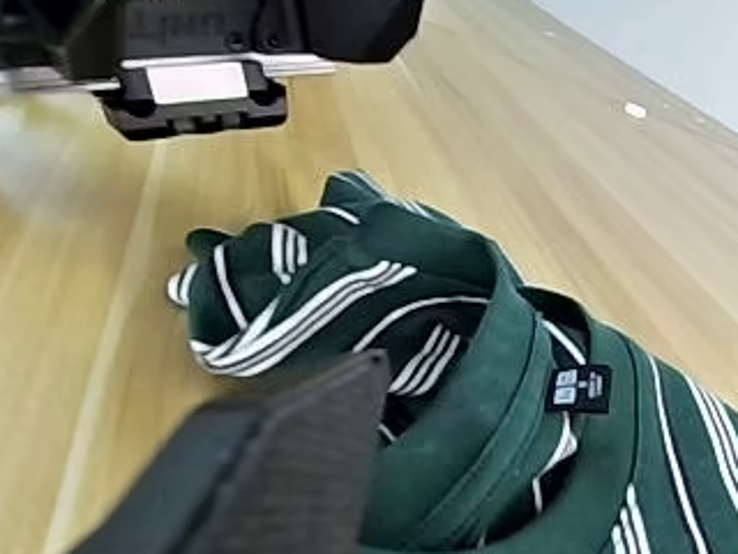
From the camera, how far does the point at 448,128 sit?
515mm

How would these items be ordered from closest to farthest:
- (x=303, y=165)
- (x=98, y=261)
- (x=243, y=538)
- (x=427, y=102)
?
(x=243, y=538), (x=98, y=261), (x=303, y=165), (x=427, y=102)

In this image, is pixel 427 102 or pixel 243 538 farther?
pixel 427 102

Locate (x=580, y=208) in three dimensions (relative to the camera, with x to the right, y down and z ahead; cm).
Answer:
(14.0, -4.6, 45.3)

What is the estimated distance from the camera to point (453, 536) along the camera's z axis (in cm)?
16.5

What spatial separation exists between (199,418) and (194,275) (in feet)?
0.547

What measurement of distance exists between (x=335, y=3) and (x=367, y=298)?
0.084 metres

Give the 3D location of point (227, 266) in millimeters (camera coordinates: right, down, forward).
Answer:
(-43, -3, 233)

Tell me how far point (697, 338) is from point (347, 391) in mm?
299

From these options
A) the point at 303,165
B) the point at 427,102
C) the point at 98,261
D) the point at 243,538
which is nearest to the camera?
the point at 243,538

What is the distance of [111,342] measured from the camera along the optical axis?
221mm

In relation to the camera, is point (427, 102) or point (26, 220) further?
point (427, 102)

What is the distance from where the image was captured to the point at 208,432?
72 mm

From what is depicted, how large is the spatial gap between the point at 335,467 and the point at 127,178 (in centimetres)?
25.9

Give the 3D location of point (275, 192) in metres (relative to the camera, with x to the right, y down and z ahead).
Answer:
(-0.042, -0.039, 0.349)

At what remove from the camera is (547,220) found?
16.50 inches

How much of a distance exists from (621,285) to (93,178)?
254 mm

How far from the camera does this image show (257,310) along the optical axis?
22.4 cm

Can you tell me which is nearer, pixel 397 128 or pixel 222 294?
pixel 222 294

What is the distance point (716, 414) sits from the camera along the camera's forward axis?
0.224m

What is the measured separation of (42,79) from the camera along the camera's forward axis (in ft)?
0.772

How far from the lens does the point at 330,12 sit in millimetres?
204
